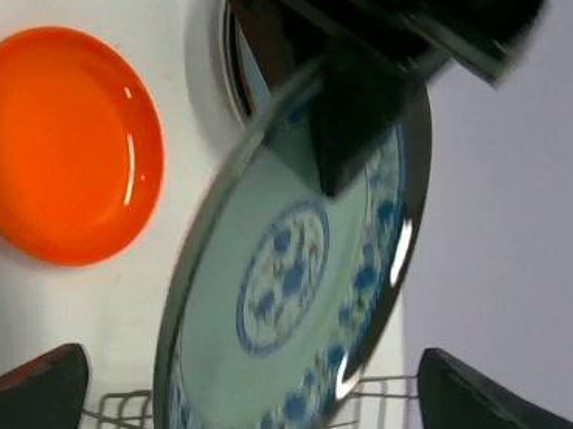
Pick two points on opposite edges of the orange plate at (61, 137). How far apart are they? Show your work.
Actual size ≈ 15.0 cm
Opposite edges: (61, 28), (61, 263)
Size in pixels = 263 − 28 = 235 px
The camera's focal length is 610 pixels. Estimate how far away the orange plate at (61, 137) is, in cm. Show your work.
Depth = focal length × actual size / size in pixels = 610 × 15.0 / 235 = 38.9 cm
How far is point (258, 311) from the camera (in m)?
0.202
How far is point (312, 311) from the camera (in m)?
0.237
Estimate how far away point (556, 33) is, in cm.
64.7
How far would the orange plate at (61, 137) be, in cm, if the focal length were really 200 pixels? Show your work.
Depth = focal length × actual size / size in pixels = 200 × 15.0 / 235 = 12.8 cm
